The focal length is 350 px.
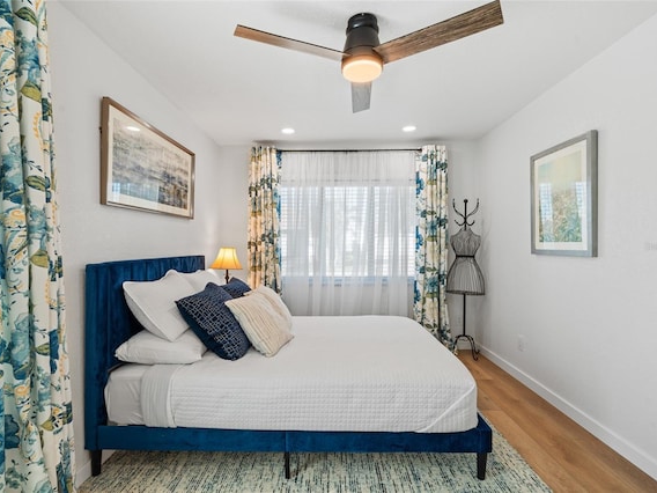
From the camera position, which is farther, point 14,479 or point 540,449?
point 540,449

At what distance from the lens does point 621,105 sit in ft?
7.39

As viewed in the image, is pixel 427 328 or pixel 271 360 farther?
pixel 427 328

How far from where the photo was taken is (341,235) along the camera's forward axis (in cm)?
428

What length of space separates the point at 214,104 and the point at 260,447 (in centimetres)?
272

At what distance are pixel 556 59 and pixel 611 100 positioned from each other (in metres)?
0.44

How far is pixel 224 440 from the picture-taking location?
188 centimetres

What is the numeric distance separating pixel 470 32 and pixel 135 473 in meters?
2.93

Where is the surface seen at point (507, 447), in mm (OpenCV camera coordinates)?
(1134, 1278, 2260)

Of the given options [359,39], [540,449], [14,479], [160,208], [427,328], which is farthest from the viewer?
[427,328]

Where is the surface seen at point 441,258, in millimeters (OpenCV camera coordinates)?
(1338, 145, 4203)

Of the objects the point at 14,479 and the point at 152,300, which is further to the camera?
the point at 152,300

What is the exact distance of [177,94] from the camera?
2.85m

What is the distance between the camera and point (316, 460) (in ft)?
6.86

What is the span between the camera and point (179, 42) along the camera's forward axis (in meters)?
2.12

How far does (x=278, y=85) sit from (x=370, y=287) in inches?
100

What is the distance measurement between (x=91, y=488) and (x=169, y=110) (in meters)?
2.73

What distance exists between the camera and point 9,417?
1294mm

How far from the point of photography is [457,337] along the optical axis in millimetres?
4143

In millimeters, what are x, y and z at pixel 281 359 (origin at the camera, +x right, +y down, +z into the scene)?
(-290, 691, 2121)

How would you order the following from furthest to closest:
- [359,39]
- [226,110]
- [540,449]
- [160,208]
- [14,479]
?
[226,110]
[160,208]
[540,449]
[359,39]
[14,479]

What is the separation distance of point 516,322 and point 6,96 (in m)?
3.96

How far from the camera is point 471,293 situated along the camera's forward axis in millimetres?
3946
